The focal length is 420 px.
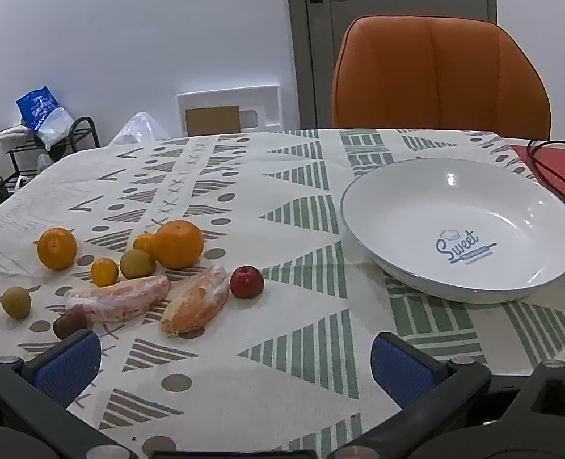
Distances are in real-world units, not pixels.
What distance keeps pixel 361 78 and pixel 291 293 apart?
1.907 ft

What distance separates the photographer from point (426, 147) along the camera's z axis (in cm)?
53.5

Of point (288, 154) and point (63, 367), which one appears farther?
point (288, 154)

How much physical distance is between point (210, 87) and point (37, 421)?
1.887 meters

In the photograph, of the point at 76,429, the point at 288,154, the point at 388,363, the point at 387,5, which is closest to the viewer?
the point at 76,429

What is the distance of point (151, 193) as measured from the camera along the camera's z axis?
0.476 meters

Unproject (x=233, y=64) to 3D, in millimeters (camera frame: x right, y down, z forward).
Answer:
(-199, -718, 1744)

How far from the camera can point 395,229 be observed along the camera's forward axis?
366 millimetres

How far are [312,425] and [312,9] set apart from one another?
1.706 meters

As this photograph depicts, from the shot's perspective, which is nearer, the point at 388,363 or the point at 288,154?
the point at 388,363

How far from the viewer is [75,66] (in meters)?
1.785

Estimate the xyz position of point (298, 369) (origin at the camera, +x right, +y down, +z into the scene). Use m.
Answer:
(0.011, 0.086, 0.252)

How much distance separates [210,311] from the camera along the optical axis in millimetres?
292

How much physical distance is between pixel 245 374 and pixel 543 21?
1491 mm

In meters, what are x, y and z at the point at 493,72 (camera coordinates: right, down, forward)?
(0.456, -0.329, 0.780)

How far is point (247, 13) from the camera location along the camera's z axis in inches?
63.84

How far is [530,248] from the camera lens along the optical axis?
317 mm

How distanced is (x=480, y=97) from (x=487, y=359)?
730 mm

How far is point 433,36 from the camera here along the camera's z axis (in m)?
0.805

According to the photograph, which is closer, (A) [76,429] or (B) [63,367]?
(A) [76,429]

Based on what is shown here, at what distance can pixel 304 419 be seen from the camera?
0.219 meters

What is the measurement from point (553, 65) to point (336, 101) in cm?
93.8

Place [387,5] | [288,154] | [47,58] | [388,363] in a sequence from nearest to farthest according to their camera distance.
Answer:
[388,363]
[288,154]
[387,5]
[47,58]
